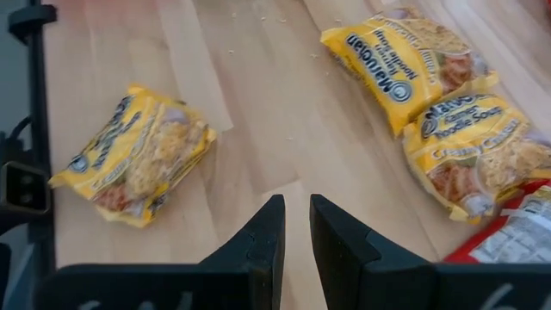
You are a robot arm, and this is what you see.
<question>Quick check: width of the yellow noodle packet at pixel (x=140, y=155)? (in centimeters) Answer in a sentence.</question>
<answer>For the yellow noodle packet at pixel (x=140, y=155), the width is 12.0 centimeters.</answer>
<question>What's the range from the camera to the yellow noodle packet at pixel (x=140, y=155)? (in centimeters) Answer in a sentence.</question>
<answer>Measured from the camera, the yellow noodle packet at pixel (x=140, y=155) is 25.3 centimeters away.</answer>
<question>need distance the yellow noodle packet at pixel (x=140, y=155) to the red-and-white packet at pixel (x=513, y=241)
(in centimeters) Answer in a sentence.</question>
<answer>The real-world distance between the yellow noodle packet at pixel (x=140, y=155) and the red-and-white packet at pixel (x=513, y=241) is approximately 32.4 centimeters.</answer>
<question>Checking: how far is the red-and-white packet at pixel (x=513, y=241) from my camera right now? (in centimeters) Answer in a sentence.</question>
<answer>The distance from the camera to the red-and-white packet at pixel (x=513, y=241) is 22.4 centimeters.</answer>
